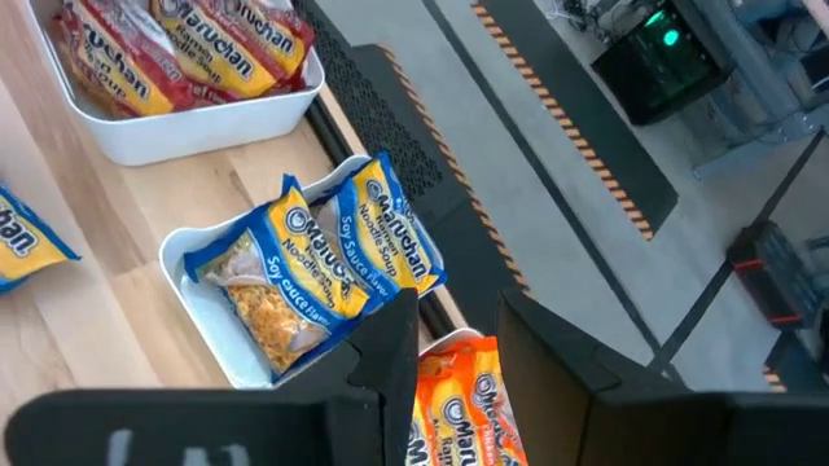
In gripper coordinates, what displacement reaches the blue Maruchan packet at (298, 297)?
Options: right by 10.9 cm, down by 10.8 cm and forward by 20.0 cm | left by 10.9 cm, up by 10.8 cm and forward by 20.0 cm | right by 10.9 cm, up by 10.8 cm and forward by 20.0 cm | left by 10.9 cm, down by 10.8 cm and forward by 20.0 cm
left by 10.9 cm, down by 10.8 cm and forward by 20.0 cm
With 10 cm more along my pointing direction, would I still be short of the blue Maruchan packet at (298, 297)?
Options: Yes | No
Yes
